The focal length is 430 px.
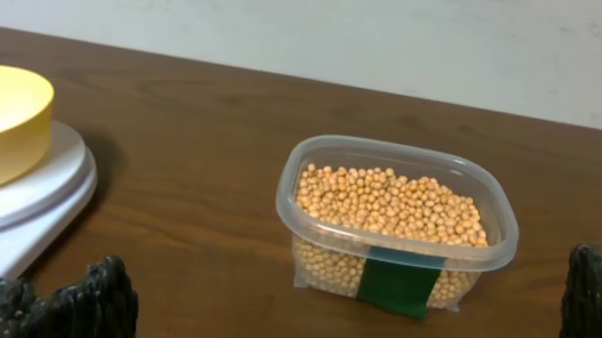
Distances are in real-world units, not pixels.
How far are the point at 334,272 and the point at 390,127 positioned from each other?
0.27 meters

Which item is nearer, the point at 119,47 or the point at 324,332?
the point at 324,332

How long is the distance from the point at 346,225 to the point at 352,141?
0.08 meters

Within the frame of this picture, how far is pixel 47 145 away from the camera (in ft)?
1.09

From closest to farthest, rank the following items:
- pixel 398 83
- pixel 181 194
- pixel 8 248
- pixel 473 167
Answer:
pixel 8 248 → pixel 473 167 → pixel 181 194 → pixel 398 83

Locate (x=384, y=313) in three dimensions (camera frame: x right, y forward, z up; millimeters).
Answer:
(57, 295, -98)

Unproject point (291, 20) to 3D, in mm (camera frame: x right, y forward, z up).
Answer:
(-12, 570, 198)

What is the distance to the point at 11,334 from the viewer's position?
71 mm

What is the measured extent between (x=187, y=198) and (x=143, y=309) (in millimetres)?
111

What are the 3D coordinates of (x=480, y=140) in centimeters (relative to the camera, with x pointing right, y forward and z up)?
(22.1, 51.4, 3.5)

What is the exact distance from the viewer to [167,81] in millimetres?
563

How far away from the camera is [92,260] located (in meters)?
0.32

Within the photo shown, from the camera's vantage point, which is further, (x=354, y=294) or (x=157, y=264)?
(x=157, y=264)

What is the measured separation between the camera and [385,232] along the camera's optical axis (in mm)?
285

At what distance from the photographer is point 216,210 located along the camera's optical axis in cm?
36.7

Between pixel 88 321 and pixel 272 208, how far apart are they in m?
0.29

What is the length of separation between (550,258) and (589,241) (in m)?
0.07

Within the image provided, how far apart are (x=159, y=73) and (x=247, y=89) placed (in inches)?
4.72

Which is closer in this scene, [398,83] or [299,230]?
[299,230]

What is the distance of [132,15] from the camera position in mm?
591

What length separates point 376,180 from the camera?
1.093ft

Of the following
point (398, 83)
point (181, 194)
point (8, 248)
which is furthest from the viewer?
point (398, 83)

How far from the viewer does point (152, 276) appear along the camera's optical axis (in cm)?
30.8
